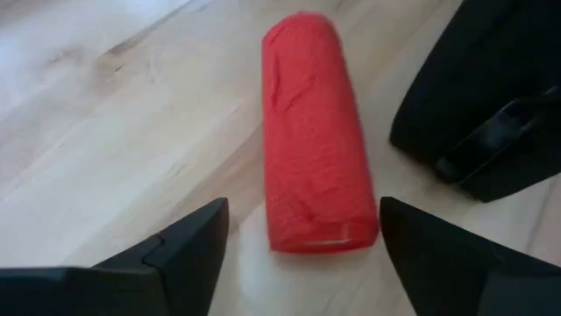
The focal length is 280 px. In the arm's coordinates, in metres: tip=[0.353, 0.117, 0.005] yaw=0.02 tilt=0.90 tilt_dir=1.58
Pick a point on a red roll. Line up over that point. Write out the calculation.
Red roll: pixel (312, 140)
Spot straight below the gripper: (308, 210)
Gap right in the image ≈ 0.000 m
Gap up in the image ≈ 0.020 m
Image right, in the arm's axes = (cos(yaw), sin(yaw)) = (cos(0.02), sin(0.02)) = (1.000, 0.020)
Image up, in the arm's axes = (-sin(yaw), cos(yaw)) = (-0.020, 1.000)
Move = gap right × image right + gap up × image up = 0.000 × (1.000, 0.020) + 0.020 × (-0.020, 1.000) = (0.000, 0.020) m
New position = tip + move = (0.353, 0.117) + (0.000, 0.020) = (0.353, 0.137) m
Distance to move = √(0.000² + 0.020²) = 0.02000 m
Lined up before moving (within 0.02 m)? 0.02000 ≥ 0.02, so no
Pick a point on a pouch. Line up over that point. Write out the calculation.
Pouch: pixel (491, 96)
Spot straight below the gripper: (308, 210)
Gap right in the image ≈ 0.058 m
Gap up in the image ≈ 0.025 m
Image right, in the arm's axes = (cos(yaw), sin(yaw)) = (cos(0.02), sin(0.02)) = (1.000, 0.020)
Image up, in the arm's axes = (-sin(yaw), cos(yaw)) = (-0.020, 1.000)
Move = gap right × image right + gap up × image up = 0.058 × (1.000, 0.020) + 0.025 × (-0.020, 1.000) = (0.058, 0.026) m
New position = tip + move = (0.353, 0.117) + (0.058, 0.026) = (0.411, 0.143) m
Distance to move = √(0.058² + 0.026²) = 0.064 m
Lined up before moving (within 0.02 m)? 0.064 ≥ 0.02, so no
